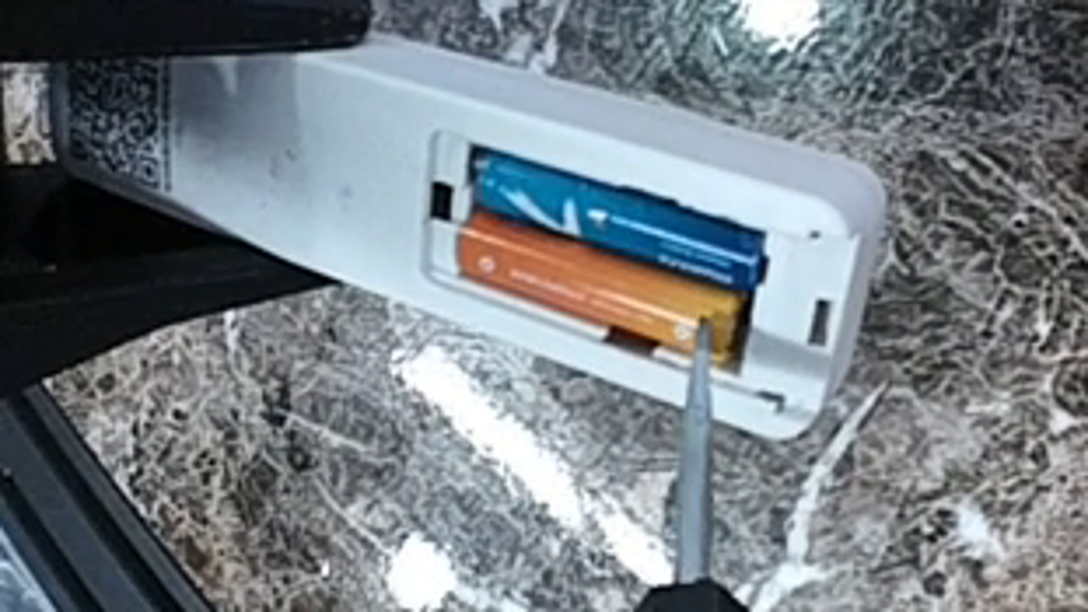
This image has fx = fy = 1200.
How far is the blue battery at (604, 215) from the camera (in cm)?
16.7
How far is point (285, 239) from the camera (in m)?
0.183
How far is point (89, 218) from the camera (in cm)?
19.6
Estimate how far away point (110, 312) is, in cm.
17.4
